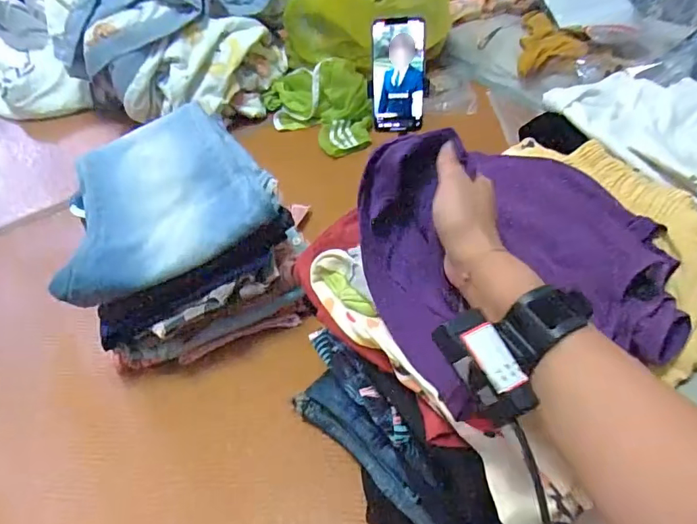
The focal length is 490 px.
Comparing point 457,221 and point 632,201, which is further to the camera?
point 632,201

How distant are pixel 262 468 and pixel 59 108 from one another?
968 millimetres

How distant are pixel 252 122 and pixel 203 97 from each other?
0.487 feet

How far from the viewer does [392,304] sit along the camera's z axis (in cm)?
42.2

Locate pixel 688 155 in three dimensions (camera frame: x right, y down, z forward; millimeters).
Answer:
(330, -103, 477)

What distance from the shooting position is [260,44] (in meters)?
1.09

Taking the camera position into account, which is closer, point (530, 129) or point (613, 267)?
point (613, 267)

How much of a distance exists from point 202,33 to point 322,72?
24.7cm

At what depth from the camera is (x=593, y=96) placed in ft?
1.75

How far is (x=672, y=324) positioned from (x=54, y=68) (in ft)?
4.18

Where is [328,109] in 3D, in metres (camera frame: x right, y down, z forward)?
(-0.042, -0.324, 1.039)

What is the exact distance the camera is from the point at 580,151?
1.484 feet

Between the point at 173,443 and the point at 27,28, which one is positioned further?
the point at 27,28

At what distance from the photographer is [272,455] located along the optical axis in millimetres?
575

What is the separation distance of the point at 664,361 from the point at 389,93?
0.51m

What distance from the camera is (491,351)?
0.30 meters

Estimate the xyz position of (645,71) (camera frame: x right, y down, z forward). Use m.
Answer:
(0.586, -0.375, 0.966)

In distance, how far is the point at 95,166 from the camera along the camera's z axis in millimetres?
694

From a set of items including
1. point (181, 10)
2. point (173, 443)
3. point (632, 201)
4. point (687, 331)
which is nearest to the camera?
point (687, 331)

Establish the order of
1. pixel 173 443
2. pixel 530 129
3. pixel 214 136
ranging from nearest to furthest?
pixel 530 129 < pixel 173 443 < pixel 214 136

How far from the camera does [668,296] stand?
35.1 cm

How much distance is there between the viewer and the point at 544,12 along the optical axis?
1131mm

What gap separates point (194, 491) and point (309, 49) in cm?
91.8
